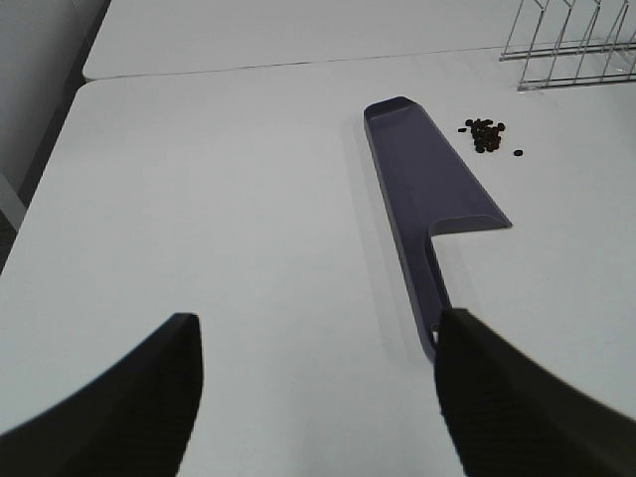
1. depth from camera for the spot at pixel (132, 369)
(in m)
0.089
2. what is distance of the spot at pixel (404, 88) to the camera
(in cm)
64.6
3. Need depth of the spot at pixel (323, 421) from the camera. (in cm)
35.8
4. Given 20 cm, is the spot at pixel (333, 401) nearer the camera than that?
Nope
